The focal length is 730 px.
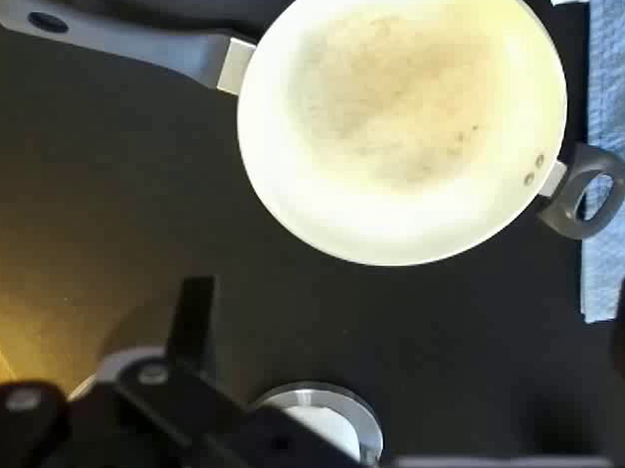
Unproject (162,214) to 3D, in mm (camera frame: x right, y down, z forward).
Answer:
(-148, -20, 714)

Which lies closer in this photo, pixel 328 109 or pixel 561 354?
pixel 328 109

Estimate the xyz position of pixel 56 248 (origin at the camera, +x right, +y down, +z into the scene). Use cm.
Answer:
(-26.1, 1.5, 73.4)

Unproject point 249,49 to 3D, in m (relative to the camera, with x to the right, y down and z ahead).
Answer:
(-0.053, -0.154, 0.607)

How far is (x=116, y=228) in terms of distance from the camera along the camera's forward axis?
0.72m

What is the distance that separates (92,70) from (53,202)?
14.4 cm

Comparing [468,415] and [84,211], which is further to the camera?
[468,415]

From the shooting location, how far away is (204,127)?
670 mm

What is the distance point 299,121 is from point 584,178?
0.816 ft

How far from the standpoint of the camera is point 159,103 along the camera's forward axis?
658 millimetres

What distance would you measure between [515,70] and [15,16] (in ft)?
1.37

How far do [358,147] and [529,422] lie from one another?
15.61 inches

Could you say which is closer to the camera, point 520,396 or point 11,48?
point 11,48

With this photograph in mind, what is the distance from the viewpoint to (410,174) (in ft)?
2.26

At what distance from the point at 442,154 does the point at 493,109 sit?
0.196 feet

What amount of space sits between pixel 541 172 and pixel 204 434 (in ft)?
1.88

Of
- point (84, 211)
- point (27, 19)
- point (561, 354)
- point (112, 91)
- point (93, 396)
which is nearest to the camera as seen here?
point (93, 396)

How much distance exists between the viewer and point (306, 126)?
2.183 feet

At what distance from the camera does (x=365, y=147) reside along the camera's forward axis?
2.218 ft

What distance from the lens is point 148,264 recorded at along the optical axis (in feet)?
2.44

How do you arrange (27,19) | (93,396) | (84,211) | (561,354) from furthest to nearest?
1. (561,354)
2. (84,211)
3. (27,19)
4. (93,396)

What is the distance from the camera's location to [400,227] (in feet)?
2.26

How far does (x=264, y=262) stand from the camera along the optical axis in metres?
0.74
